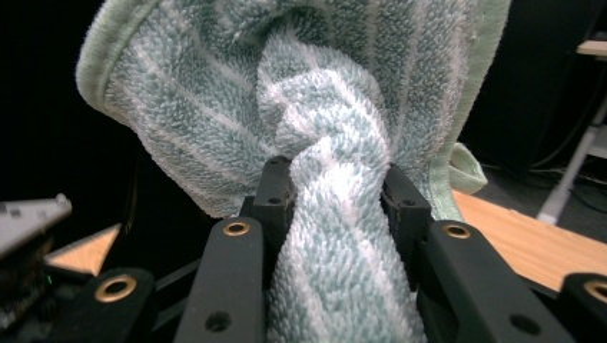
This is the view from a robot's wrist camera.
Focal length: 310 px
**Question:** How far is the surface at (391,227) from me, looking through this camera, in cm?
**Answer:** I'd estimate 7.8 cm.

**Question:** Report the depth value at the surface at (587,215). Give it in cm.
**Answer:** Roughly 138.6 cm.

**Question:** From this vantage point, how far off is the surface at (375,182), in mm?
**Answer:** It's 80 mm away.

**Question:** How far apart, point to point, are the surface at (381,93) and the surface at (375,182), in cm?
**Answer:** That's roughly 3.2 cm.

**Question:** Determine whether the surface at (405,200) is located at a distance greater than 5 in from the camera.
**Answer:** no

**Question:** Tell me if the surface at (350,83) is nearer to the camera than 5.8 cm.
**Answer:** no

